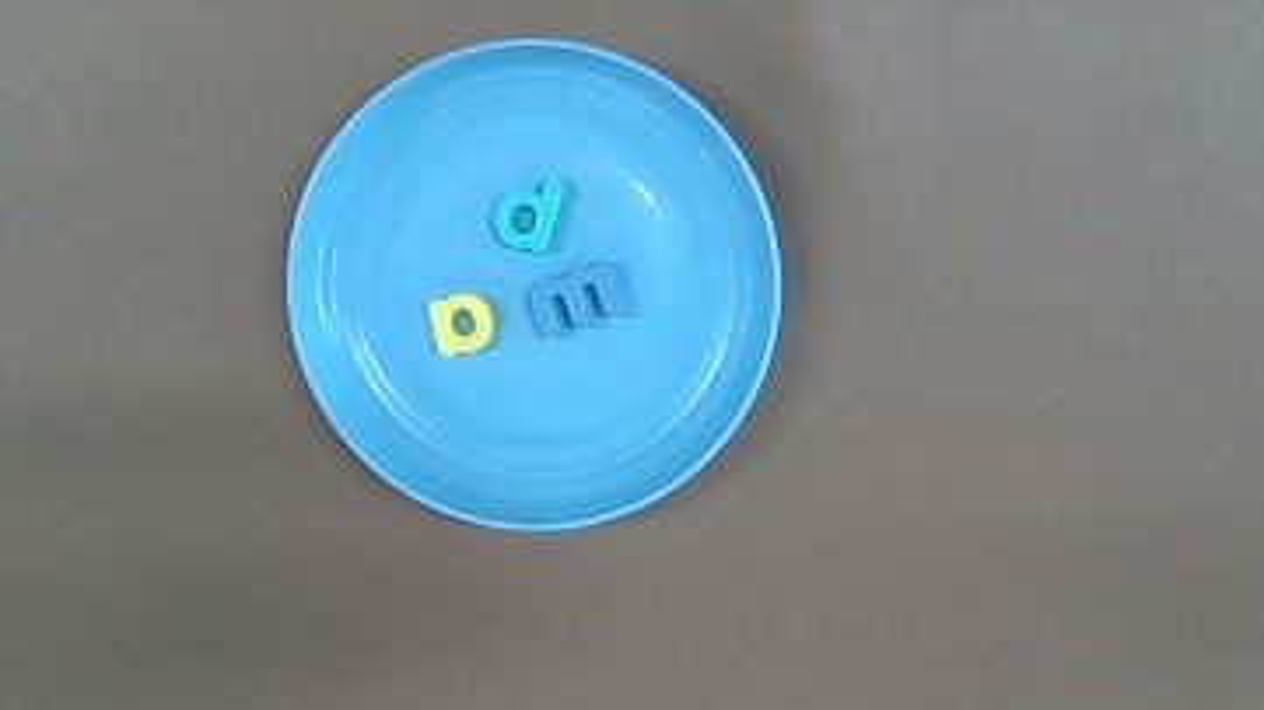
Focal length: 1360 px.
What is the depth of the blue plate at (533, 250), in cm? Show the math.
True span ≈ 19.8 cm
Opposite edges: (288, 285), (779, 285)
Span in pixels = 779 − 288 = 491 px
Depth = focal length × true span ÷ span in pixels = 1360 × 19.8 ÷ 491 = 54.8 cm
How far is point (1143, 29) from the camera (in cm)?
55.1
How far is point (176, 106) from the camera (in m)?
0.563
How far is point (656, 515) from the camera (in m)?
0.578
